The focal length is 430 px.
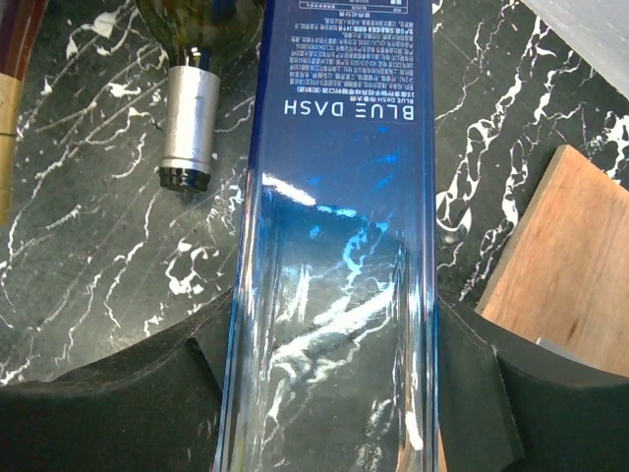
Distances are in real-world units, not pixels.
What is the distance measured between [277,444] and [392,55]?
122 mm

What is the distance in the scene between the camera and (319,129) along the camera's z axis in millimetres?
133

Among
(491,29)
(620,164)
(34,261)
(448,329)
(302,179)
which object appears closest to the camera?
(448,329)

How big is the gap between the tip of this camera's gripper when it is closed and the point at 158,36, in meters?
0.198

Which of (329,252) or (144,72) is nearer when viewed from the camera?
(329,252)

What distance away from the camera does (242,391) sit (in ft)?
0.376

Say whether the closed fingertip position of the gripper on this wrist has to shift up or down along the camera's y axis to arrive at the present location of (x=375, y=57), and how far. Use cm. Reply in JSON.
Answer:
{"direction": "up", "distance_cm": 7.9}

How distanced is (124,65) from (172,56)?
99 millimetres

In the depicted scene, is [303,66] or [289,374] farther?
[303,66]

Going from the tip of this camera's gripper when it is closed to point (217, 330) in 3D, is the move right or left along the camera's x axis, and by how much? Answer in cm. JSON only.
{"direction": "left", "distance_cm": 3.3}

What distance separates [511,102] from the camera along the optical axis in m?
0.389

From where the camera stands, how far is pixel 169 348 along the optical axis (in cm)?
9.0

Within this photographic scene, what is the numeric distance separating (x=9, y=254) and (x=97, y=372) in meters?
0.292

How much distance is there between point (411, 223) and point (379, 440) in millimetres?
60

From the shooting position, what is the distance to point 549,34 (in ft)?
1.307

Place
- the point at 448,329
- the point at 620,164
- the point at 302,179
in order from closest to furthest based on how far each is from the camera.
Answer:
the point at 448,329, the point at 302,179, the point at 620,164

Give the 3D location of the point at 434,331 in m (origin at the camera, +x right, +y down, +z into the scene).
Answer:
(0.034, 0.027, 0.117)

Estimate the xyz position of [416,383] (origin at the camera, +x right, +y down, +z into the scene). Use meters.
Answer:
(0.027, 0.039, 0.112)

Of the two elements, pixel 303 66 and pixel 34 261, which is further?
pixel 34 261

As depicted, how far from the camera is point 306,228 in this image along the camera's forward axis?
0.410ft

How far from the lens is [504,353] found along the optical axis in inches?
3.22

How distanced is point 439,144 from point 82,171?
0.289 metres

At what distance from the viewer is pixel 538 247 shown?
0.378 m

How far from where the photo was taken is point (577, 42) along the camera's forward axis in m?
0.401

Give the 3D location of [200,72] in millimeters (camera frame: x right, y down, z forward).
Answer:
(-64, -93, 247)

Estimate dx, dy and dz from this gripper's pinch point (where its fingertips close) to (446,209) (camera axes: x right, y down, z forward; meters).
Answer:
(0.111, -0.044, 0.226)

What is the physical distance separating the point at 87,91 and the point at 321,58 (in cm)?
25.2
